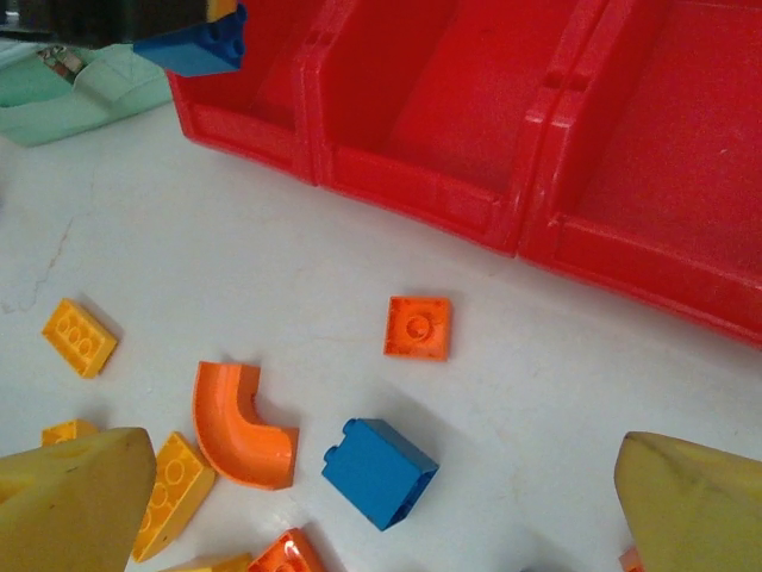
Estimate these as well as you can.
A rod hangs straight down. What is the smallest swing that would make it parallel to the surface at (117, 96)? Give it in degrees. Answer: 8°.
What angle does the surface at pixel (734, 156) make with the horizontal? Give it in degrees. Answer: 2°.
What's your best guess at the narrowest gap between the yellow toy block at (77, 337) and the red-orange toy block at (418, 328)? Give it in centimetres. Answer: 20.0 cm.
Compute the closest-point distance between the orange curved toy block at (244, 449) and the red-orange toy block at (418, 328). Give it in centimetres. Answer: 6.5 cm.
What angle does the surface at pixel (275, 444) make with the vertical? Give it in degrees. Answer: 64°.
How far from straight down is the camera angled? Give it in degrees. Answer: 27°.
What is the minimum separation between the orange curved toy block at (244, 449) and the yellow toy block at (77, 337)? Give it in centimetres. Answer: 8.9 cm.
